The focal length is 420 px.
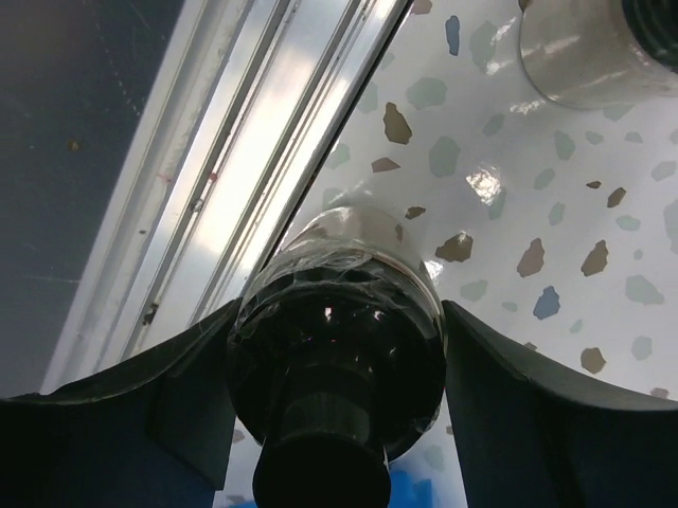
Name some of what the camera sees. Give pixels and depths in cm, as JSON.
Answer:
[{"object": "black shaker lid", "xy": [334, 318], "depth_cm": 9.9}]

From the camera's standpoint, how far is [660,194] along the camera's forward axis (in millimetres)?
194

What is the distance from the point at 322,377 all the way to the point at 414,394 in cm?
3.0

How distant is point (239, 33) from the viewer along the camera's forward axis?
195mm

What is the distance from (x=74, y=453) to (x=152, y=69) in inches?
7.85

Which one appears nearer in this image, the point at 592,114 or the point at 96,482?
the point at 96,482

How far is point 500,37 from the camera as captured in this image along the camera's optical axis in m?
0.184

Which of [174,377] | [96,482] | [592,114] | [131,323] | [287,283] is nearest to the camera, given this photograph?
[96,482]

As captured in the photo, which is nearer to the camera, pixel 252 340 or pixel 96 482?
pixel 96 482

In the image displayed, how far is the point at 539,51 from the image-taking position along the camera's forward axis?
16.1 cm

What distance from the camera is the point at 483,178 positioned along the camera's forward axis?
20.3 centimetres

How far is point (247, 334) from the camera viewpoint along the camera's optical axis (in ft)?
0.339

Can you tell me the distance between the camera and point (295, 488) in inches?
3.02

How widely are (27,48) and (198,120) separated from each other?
94mm

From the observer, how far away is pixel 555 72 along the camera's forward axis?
0.519 feet

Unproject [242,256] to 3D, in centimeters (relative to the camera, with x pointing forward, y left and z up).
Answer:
(23.0, 5.8, 0.2)

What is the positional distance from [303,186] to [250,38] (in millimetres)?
73

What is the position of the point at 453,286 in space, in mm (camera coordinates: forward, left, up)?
(221, -56, -14)
